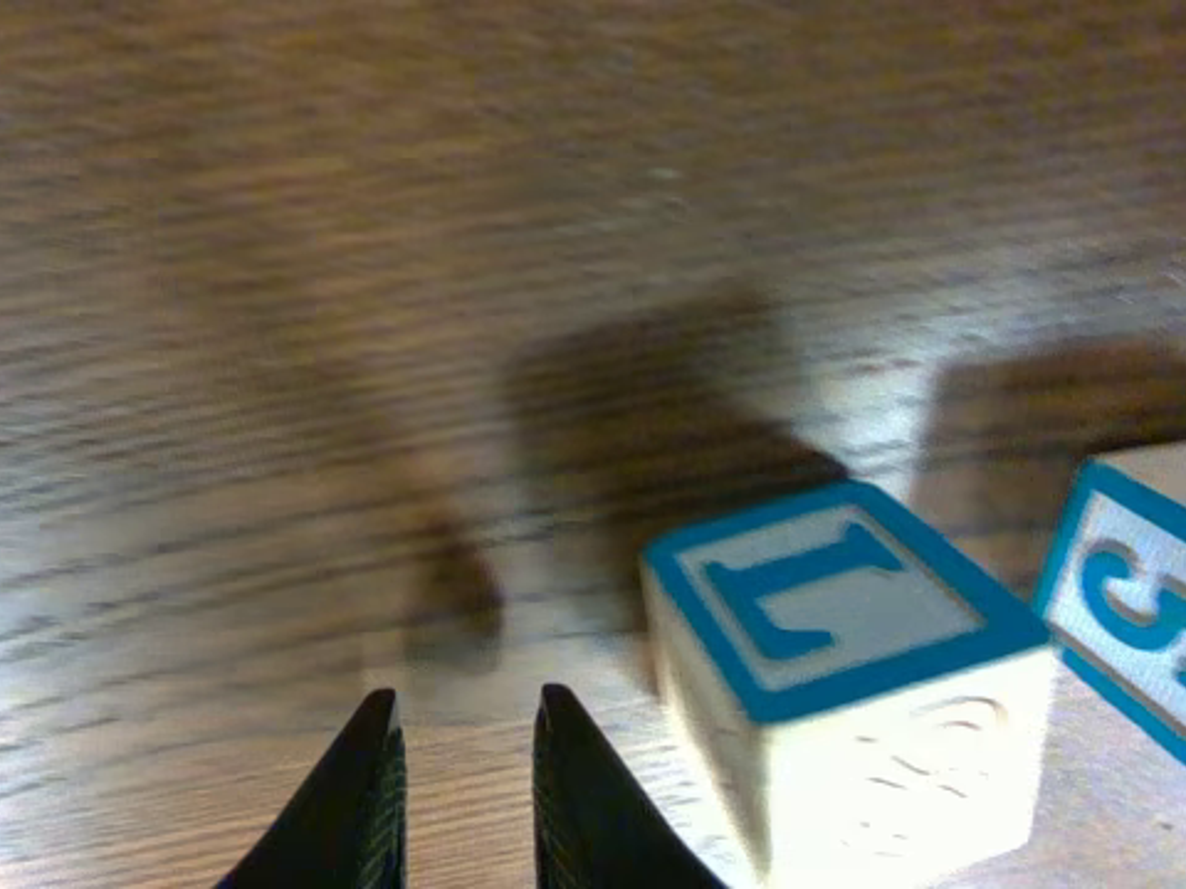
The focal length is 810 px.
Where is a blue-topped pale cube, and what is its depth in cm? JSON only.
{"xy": [1152, 581], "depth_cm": 9.5}
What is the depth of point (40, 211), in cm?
7.1
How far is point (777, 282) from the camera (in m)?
0.086
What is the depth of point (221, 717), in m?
0.100
